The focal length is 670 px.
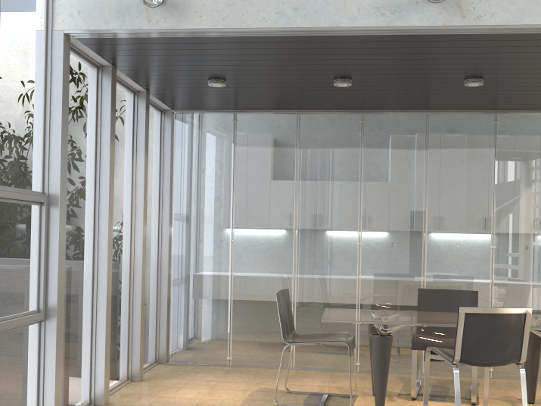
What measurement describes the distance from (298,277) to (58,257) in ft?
10.2

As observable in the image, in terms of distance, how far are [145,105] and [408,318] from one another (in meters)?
3.06

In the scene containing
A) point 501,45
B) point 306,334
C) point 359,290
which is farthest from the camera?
point 359,290

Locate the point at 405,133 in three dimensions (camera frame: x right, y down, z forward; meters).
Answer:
(1.38, -0.71, 6.94)

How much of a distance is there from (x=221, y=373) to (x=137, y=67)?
3086mm

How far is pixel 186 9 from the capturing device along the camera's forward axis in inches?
173

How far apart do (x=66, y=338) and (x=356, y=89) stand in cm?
322

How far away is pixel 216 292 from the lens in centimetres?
705

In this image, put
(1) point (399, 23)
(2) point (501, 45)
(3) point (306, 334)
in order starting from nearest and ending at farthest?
(1) point (399, 23), (2) point (501, 45), (3) point (306, 334)

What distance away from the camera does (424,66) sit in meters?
5.16

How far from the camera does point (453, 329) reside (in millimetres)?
6146

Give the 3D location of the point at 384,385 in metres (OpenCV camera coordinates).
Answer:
(0.89, 1.42, 5.16)

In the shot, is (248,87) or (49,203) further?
(248,87)

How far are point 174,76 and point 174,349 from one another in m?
3.00

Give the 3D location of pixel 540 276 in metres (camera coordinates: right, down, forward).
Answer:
(2.72, 0.73, 6.71)

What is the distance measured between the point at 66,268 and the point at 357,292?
3.16 meters

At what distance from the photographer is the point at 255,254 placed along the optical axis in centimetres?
703

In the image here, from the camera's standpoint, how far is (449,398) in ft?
19.0

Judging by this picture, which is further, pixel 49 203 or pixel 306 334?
pixel 306 334

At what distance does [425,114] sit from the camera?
6947mm

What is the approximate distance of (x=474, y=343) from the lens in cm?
461

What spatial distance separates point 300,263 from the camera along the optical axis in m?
7.01

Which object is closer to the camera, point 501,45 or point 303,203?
point 501,45
